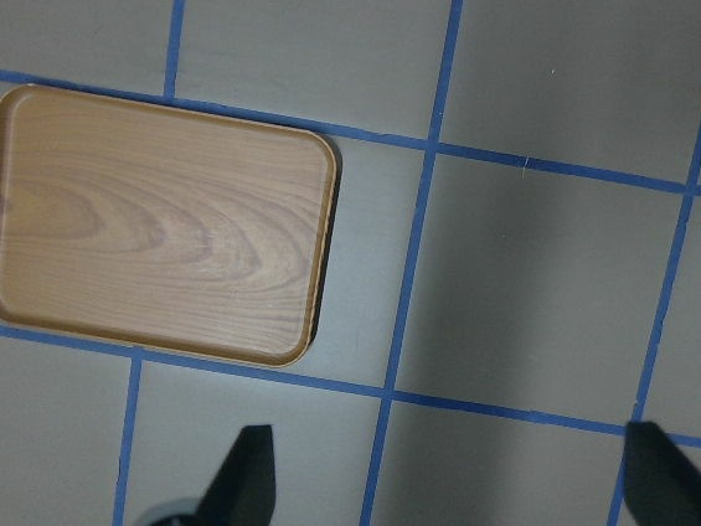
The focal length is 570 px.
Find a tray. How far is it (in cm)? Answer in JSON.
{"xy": [161, 228], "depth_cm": 53.1}
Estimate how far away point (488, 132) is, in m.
0.52
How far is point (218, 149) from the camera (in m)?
0.52
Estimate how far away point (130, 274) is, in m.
0.54
